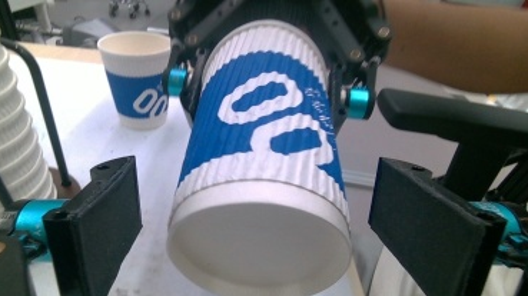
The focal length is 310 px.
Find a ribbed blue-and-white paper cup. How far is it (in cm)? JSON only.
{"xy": [258, 245], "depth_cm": 9.7}
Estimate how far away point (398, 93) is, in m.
0.41
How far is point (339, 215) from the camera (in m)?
0.09
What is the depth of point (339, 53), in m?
0.17
